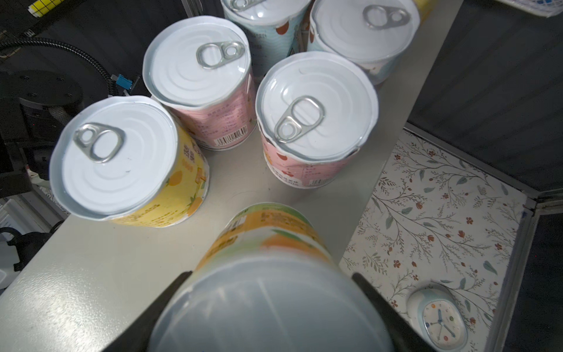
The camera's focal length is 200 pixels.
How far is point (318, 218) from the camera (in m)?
0.162
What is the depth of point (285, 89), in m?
0.128
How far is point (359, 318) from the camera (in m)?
0.064
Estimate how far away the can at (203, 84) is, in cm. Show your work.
Real size ≈ 6.9 cm
Edge pixels: (150, 92), (253, 77)
Apparent size = √((253 - 150)² + (92 - 77)²) = 104 px
Distance = focal length × real size / apparent size = 200 × 6.9 / 104 = 13.3 cm
